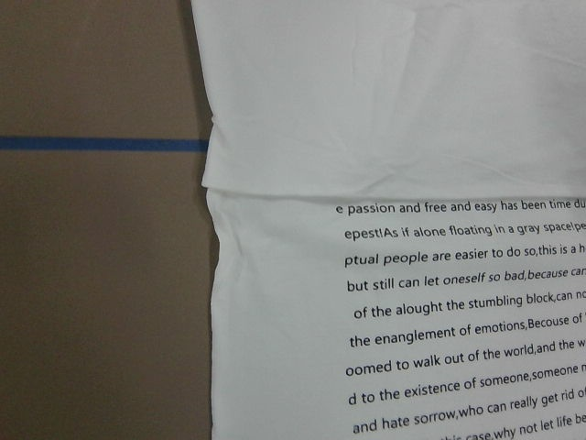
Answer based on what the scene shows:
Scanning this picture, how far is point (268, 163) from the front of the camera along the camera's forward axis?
0.339 metres

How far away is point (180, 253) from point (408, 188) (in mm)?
198

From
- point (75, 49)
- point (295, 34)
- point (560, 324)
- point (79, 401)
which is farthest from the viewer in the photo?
point (560, 324)

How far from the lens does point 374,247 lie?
352mm

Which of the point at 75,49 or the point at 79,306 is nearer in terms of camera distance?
the point at 79,306

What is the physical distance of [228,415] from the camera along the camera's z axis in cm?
31.3

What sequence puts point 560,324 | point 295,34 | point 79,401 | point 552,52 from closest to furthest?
1. point 79,401
2. point 295,34
3. point 560,324
4. point 552,52

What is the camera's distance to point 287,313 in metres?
0.332

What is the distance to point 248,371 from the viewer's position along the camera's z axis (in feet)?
1.049

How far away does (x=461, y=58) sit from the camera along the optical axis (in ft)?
1.311

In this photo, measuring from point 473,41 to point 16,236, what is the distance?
16.68 inches

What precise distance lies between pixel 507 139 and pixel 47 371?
0.425 m

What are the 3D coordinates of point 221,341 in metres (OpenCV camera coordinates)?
(-0.054, 0.089, 0.318)

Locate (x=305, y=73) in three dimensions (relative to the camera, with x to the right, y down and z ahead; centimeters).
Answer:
(1.0, -12.5, 35.9)

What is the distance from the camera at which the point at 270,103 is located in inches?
13.73

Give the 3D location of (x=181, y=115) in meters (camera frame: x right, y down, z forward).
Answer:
(-0.088, -0.084, 0.335)

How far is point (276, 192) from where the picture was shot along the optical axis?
33.7cm

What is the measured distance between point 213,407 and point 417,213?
0.227 metres

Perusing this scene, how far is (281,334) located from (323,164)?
139 millimetres

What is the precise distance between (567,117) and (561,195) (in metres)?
0.081

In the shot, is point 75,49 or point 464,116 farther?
point 464,116

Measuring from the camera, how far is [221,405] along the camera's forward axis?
12.29 inches

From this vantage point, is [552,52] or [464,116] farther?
[552,52]
